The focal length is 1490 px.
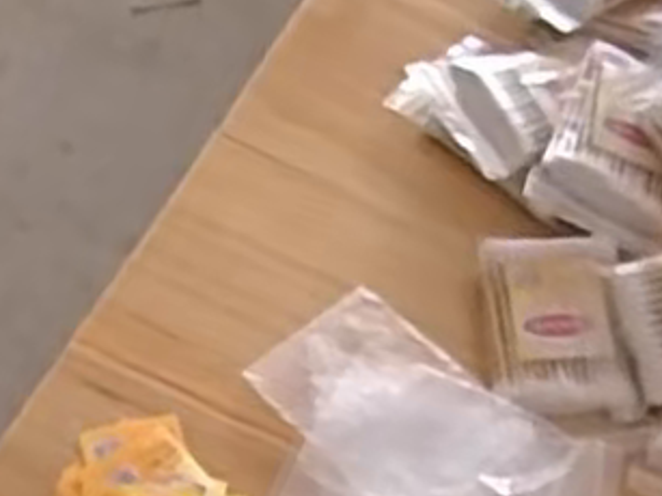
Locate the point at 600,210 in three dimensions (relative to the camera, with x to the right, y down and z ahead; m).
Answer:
(0.110, -0.015, 0.616)

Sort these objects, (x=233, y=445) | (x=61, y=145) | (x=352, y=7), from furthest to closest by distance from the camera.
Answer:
1. (x=61, y=145)
2. (x=352, y=7)
3. (x=233, y=445)

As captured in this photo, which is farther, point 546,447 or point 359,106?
point 359,106

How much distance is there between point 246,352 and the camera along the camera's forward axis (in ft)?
1.882

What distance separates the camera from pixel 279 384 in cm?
56.3

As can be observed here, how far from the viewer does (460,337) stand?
59.6 centimetres

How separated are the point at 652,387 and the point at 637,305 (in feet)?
0.104

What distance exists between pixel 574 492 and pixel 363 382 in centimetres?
8.7

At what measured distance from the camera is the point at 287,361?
56.8cm

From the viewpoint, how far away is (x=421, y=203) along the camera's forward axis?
2.066 ft

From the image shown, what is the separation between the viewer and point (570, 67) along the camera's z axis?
0.639m

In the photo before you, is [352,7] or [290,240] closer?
[290,240]

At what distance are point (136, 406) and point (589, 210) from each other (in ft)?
0.673

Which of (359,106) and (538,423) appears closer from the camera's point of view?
(538,423)

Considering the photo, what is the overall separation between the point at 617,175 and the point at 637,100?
0.037m

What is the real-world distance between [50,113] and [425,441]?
75.6 cm

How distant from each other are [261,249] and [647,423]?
16.6cm

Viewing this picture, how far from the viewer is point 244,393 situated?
564 millimetres

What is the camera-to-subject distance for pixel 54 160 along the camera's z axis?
1.204 meters

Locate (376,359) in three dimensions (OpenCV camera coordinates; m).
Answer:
(0.017, 0.042, 0.569)

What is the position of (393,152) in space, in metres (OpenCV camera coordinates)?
(0.027, -0.041, 0.641)

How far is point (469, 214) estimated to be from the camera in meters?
0.630

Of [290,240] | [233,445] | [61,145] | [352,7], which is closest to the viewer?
[233,445]
